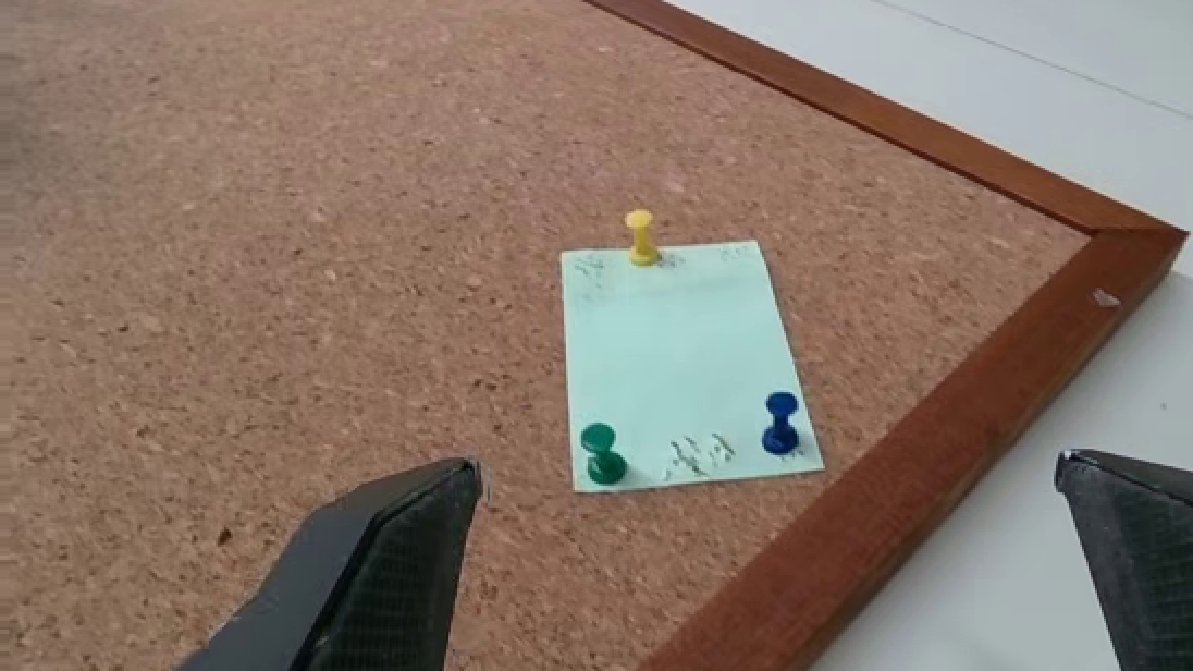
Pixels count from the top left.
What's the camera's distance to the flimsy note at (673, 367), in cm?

19.2

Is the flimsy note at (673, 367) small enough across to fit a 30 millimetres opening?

no

